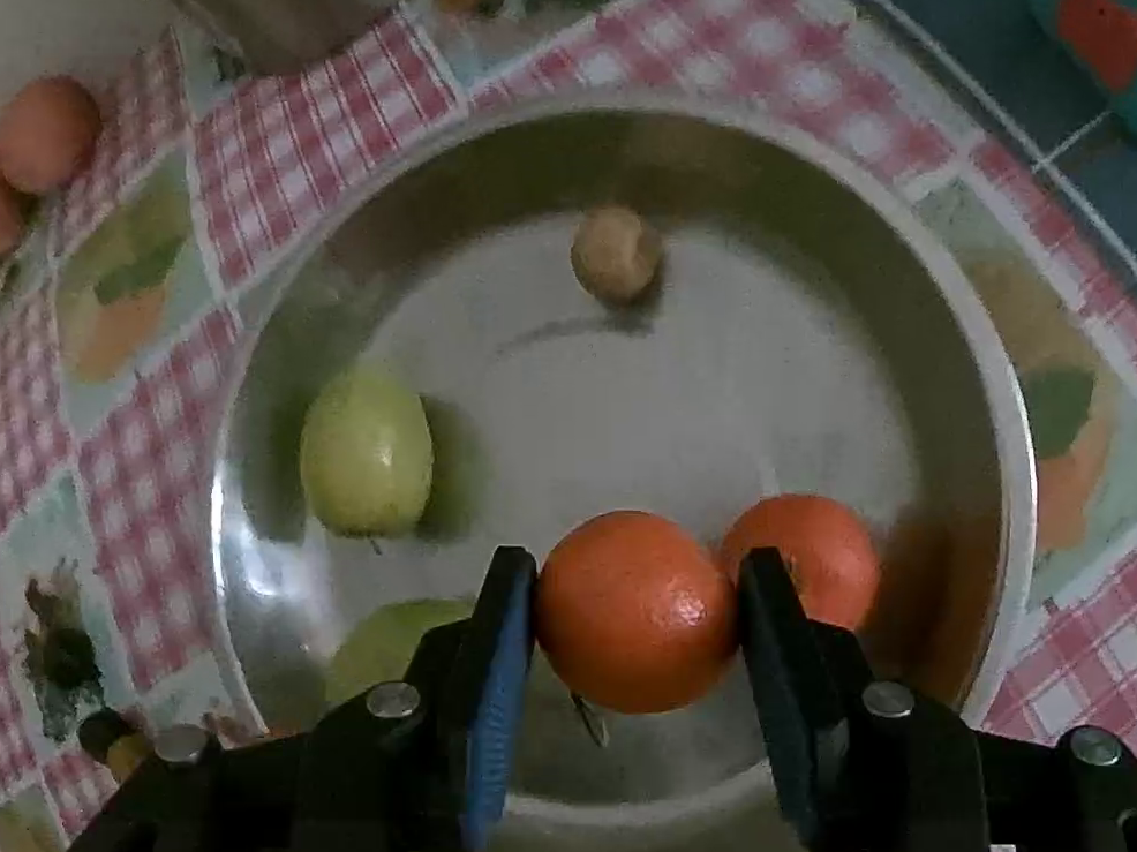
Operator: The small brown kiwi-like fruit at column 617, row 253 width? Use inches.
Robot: Approx. 1 in.
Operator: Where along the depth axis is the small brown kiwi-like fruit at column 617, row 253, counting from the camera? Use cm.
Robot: Approx. 19 cm.
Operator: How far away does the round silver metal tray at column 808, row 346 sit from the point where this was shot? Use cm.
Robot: Approx. 19 cm.
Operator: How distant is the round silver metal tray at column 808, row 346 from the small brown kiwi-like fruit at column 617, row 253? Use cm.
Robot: Approx. 6 cm.
